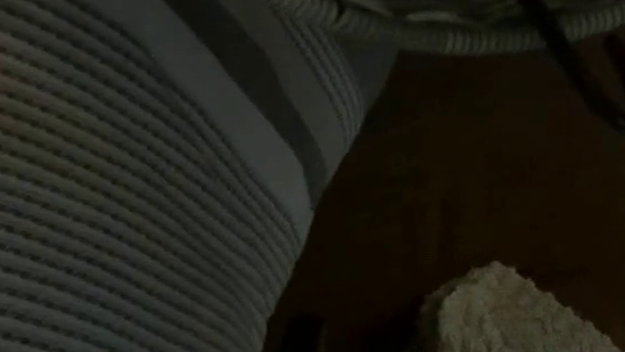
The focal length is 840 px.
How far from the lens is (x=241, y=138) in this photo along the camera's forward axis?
41.6 centimetres

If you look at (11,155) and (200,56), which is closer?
(11,155)

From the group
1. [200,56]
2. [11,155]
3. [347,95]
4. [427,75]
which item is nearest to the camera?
[11,155]

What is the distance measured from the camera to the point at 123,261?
1.113 feet

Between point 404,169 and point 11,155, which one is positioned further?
point 404,169

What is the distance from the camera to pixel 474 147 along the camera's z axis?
66.0 centimetres

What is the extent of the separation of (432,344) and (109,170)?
41.7 cm

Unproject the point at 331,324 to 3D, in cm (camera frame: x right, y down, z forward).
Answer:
(1.7, 12.7, 70.9)

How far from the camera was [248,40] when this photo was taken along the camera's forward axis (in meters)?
0.418

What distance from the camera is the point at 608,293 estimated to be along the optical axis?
0.773m

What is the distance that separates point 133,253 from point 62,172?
42mm

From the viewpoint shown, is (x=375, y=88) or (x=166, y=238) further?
(x=375, y=88)

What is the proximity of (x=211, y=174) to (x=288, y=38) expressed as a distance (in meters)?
0.092

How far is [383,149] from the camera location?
2.082 ft

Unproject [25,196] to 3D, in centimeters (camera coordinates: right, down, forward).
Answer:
(-10.4, 0.8, 31.6)

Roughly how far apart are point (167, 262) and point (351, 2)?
14.5cm

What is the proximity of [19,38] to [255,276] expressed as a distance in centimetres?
16.8

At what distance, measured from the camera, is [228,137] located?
1.334ft

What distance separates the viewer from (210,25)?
0.397m

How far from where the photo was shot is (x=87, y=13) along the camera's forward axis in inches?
13.56

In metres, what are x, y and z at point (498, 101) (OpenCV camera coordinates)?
(0.143, -0.057, 0.641)

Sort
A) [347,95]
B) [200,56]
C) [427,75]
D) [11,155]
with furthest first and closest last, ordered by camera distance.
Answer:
[427,75], [347,95], [200,56], [11,155]

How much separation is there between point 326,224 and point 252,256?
0.231 metres
